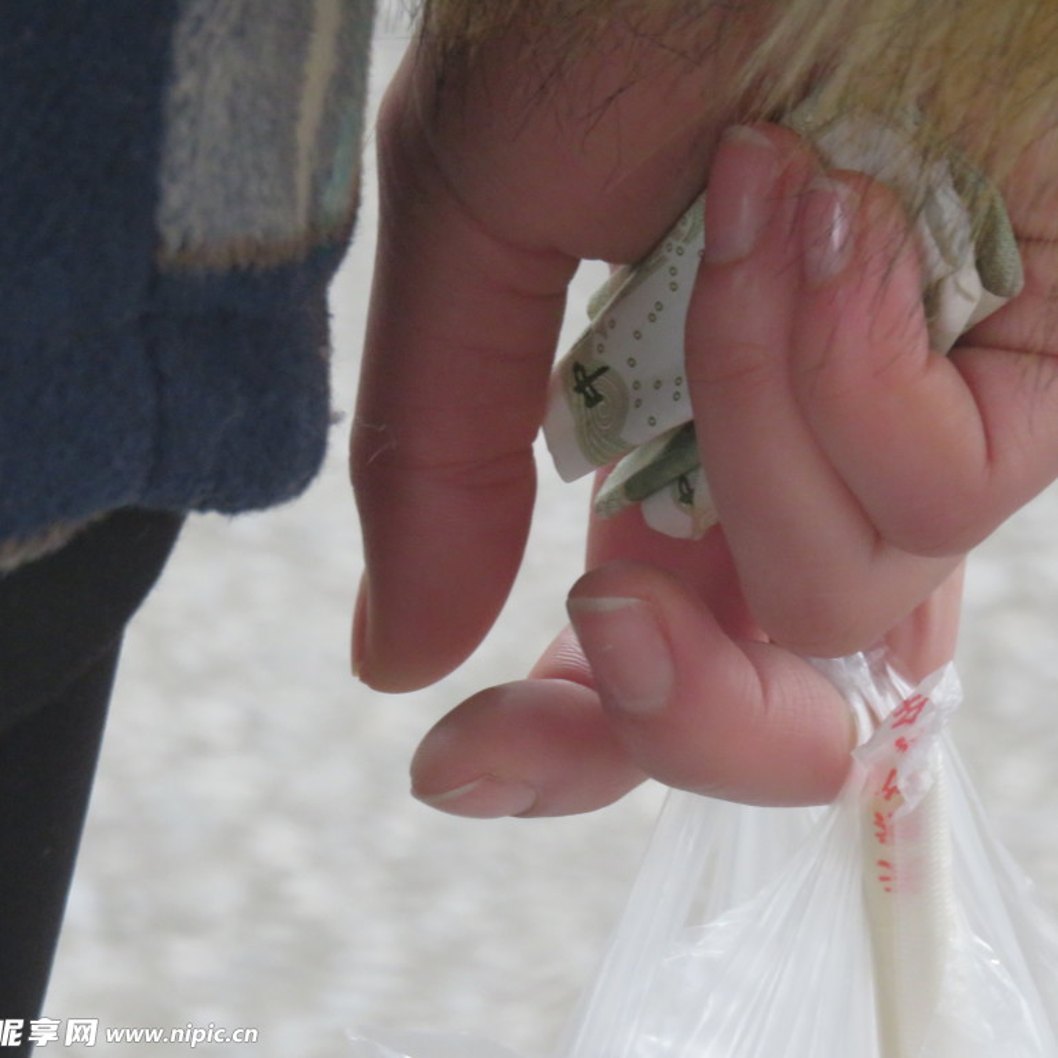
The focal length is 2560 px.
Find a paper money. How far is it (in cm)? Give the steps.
Position in the image: (655, 303)
Endpoints: (553, 452), (980, 177)
Size in pixels = sqrt((980 - 553)^2 + (452 - 177)^2) = 508 px
True size ≈ 6.8 cm
Distance = focal length * true size / size in pixels = 2560 * 6.8 / 508 = 34.3 cm
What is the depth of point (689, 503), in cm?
35.8
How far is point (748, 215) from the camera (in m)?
0.306
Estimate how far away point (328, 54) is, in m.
0.290
